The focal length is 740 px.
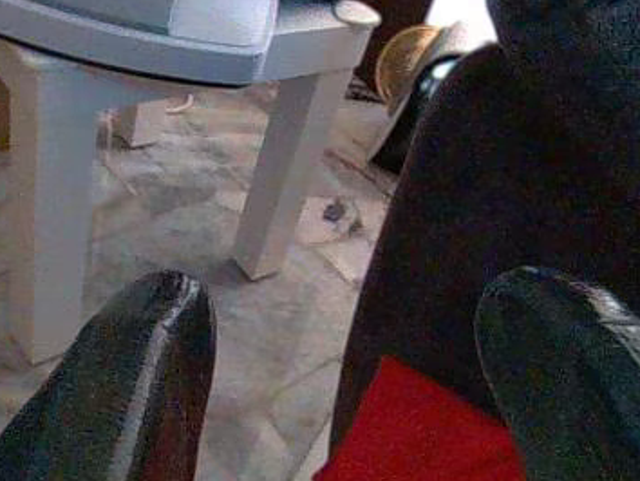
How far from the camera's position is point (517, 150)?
351mm

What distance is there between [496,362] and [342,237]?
89.5cm

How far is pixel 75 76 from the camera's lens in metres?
0.50

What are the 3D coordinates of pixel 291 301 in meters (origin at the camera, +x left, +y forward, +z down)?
(0.034, 0.897, 0.074)

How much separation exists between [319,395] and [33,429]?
2.542ft

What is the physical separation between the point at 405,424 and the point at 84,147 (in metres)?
0.34

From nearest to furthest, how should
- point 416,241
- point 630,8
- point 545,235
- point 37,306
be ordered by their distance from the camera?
point 630,8, point 545,235, point 416,241, point 37,306

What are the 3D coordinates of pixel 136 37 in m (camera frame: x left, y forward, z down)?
(0.117, 0.470, -0.130)

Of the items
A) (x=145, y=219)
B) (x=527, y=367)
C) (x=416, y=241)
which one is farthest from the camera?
(x=145, y=219)

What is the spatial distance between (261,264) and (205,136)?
0.888 feet

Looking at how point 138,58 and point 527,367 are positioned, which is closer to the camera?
point 527,367

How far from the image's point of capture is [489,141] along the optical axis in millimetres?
365

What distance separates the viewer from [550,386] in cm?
8.2

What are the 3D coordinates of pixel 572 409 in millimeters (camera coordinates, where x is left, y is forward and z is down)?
(-26, 76, 17)

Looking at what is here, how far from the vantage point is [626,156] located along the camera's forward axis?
0.30 m

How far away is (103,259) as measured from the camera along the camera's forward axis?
85.4cm

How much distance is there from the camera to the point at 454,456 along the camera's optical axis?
0.35m

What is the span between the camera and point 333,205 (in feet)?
3.42

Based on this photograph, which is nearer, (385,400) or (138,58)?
(385,400)

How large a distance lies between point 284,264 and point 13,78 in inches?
18.70

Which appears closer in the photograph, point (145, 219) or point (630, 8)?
point (630, 8)

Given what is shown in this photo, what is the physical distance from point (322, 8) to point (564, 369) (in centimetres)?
65.0

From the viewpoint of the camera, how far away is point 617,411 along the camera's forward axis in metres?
0.07
